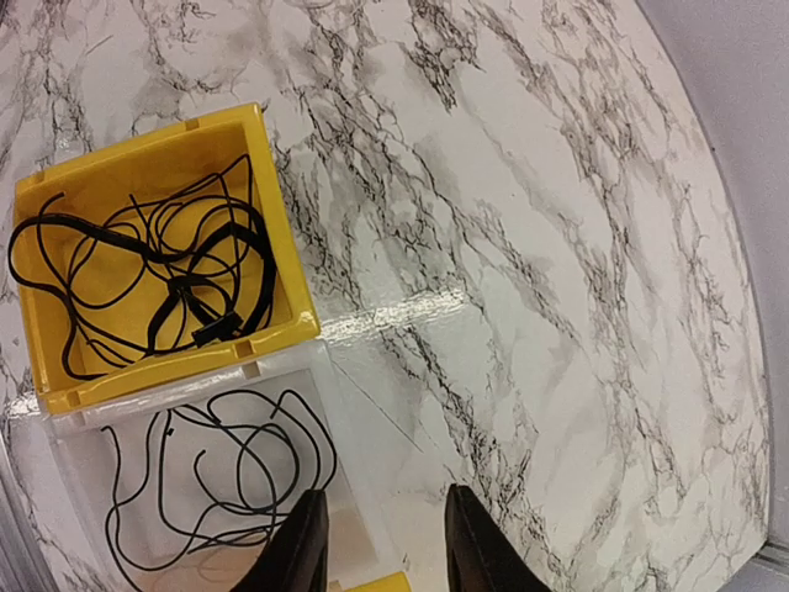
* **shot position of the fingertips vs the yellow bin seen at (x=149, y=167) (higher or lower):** lower
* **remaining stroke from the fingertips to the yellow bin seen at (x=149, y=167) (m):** 0.14
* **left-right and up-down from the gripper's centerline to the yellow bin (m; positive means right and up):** (-0.12, 0.06)
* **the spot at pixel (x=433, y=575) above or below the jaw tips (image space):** below
